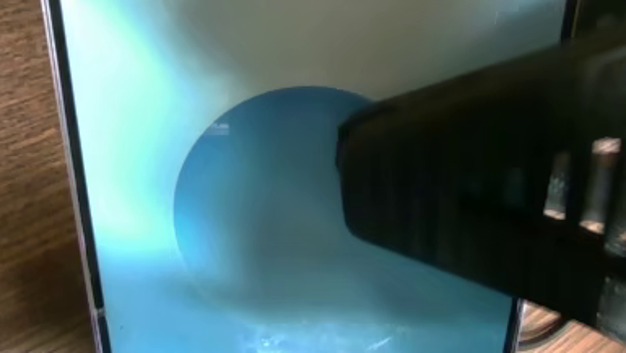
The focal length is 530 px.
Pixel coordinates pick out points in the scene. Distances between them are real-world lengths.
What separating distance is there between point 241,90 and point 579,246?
0.05 metres

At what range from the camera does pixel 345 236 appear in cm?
7.8

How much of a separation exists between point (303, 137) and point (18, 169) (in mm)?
46

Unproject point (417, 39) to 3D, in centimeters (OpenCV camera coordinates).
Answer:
(1.4, -1.8, 7.0)

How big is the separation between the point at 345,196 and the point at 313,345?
0.03 m

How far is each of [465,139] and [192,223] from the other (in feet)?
0.13

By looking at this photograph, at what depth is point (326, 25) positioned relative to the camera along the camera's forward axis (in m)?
0.07

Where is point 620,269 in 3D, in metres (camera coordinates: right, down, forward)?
(0.038, 0.012, 0.065)

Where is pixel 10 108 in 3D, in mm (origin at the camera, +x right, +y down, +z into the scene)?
(-45, -10, 78)

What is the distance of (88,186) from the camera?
7.5 centimetres

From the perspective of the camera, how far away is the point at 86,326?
9.9 centimetres

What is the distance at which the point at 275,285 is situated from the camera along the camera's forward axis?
80mm

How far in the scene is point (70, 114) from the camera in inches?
2.84

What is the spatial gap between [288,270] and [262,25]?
0.04 metres

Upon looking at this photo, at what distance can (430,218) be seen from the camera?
7.1 cm

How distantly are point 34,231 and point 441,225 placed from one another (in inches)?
2.59

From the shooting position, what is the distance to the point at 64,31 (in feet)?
0.23

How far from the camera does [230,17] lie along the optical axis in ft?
0.22
